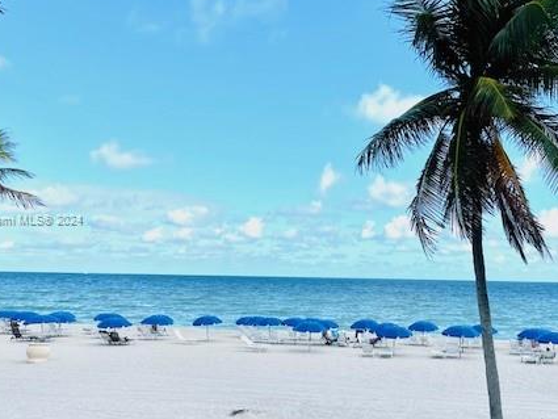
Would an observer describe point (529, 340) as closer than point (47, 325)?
Yes

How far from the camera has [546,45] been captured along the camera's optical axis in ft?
29.3

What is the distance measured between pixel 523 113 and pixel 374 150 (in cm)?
220

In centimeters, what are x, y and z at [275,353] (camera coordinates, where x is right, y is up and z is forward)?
(-14, -550, 2559)

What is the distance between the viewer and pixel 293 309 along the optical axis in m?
76.7

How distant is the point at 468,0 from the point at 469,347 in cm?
2186

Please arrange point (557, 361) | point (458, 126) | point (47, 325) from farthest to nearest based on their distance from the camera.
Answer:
1. point (47, 325)
2. point (557, 361)
3. point (458, 126)

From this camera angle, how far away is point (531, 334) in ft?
82.2

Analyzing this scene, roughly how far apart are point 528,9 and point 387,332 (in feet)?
61.8

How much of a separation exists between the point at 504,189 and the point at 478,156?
93 cm

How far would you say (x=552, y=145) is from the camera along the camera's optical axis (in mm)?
8020

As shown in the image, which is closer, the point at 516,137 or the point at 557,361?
the point at 516,137

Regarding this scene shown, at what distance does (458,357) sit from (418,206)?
17.2 m

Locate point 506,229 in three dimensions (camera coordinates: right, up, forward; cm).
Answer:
(337, -29, 981)

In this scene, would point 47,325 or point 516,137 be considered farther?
point 47,325

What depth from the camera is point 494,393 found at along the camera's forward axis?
8.93m

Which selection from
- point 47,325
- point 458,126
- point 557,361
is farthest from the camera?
point 47,325

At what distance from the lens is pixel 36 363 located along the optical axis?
2200cm

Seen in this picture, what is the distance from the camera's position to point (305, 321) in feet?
93.0

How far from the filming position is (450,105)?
9.05m

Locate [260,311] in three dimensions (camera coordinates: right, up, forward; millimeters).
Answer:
(-1893, -10714, 70520)

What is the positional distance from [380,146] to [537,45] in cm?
255

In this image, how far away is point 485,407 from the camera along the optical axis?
15.0 meters
